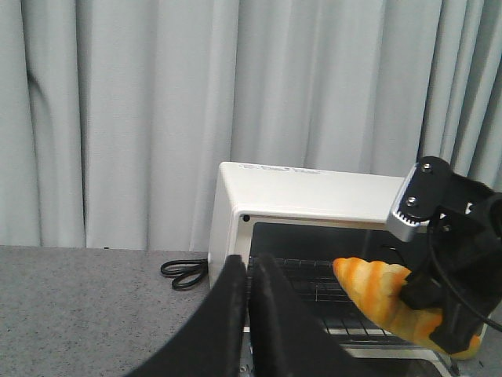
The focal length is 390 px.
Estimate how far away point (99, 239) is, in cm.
69.1
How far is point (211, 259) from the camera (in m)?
0.581
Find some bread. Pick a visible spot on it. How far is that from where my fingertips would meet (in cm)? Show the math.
Where the fingertips would meet: pixel (250, 282), depth ≈ 11.6 cm
Bread: pixel (372, 284), depth ≈ 38.2 cm
Forward = object depth - fingertip depth = 38.2 - 11.6 = 26.6 cm
Right of the fingertips ≈ 11.9 cm
Down from the fingertips ≈ 7.7 cm
Total distance = sqrt(forward^2 + right^2 + down^2) = sqrt(26.6^2 + 11.9^2 + 7.7^2) = 30.1 cm
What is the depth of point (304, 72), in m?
0.702
